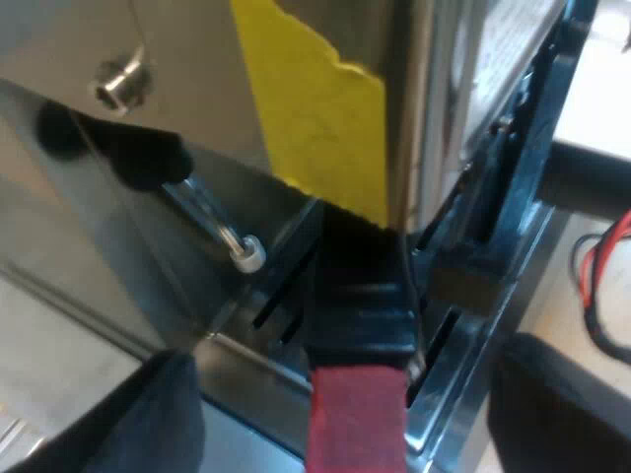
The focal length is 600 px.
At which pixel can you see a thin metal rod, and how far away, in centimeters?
(213, 222), 24.9 centimeters

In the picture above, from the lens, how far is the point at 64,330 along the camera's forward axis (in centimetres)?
29.9

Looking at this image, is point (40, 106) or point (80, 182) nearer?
point (40, 106)

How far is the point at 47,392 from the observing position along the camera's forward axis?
28.1cm

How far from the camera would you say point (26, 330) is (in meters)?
0.30

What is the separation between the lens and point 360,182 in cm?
9.8

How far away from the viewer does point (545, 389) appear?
93 millimetres

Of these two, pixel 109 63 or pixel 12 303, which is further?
pixel 12 303

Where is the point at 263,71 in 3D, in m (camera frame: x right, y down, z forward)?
(-0.009, -0.027, 0.089)

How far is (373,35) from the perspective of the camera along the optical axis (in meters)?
0.07

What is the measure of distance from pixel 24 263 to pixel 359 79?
260mm

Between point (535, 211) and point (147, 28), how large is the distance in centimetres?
25.8

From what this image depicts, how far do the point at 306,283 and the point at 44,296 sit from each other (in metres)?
0.14

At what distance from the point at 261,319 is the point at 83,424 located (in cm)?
19.9

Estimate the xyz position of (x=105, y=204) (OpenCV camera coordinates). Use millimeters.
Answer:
(-72, -16, 200)

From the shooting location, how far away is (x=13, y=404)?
280 millimetres

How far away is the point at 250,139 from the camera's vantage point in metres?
0.10

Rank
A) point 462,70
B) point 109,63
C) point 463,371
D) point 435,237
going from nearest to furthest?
point 462,70 < point 109,63 < point 463,371 < point 435,237
